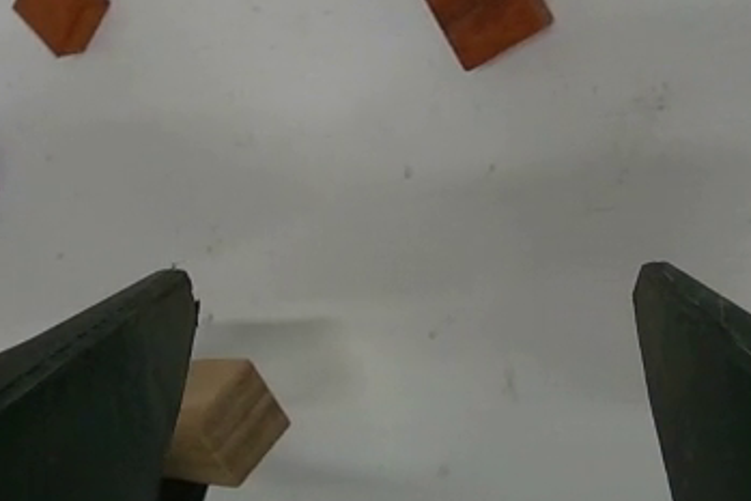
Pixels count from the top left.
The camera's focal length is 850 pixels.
Which way would a fan aimed from the dark brown cube located at 489,7 at the light tan oblong block located at 231,420 push the air, right or left as seen by the camera?
Answer:
Left
Approaching the dark brown cube located at 489,7 to sweep it apart from the light tan oblong block located at 231,420: come at it from the right or left, in camera terms?
Answer:
Left
If the photo were rotated 90 degrees clockwise, which would be further left: the dark brown cube located at 489,7 or the light tan oblong block located at 231,420?
Answer:
The light tan oblong block
